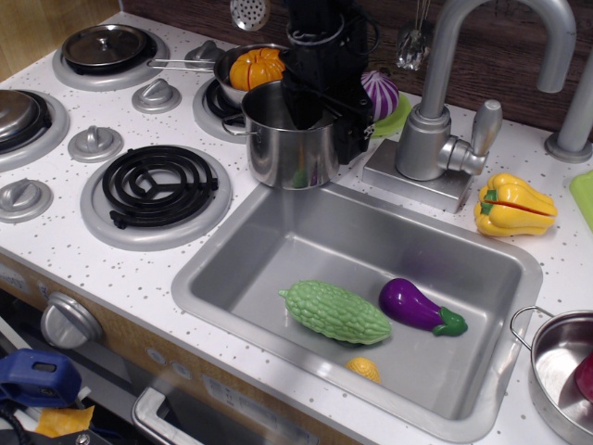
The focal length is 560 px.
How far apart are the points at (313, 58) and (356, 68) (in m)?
0.042
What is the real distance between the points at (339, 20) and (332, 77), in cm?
4.0
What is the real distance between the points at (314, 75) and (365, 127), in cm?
5.3
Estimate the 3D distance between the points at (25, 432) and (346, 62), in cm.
30.8
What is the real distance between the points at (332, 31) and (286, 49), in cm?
8.1
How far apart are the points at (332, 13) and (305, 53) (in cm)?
4.0
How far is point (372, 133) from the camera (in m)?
0.423
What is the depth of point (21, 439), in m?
0.263
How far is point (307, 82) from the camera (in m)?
0.426
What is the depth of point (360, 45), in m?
0.410
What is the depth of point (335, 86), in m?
0.420
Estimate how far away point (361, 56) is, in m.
0.418
